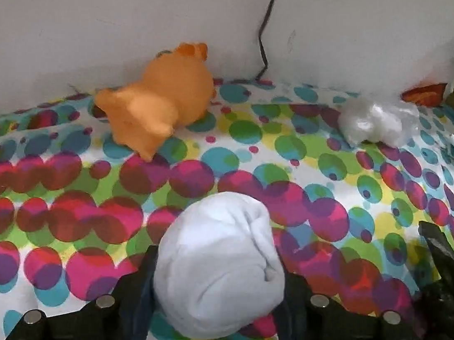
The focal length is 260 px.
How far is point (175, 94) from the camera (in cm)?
14.0
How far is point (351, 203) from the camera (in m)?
0.155
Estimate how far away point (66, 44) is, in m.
0.151
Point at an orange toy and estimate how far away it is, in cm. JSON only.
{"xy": [159, 104], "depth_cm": 13.0}
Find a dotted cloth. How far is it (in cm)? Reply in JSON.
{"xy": [6, 237], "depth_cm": 11.8}
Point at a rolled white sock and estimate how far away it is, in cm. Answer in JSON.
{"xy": [220, 267], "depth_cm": 8.5}
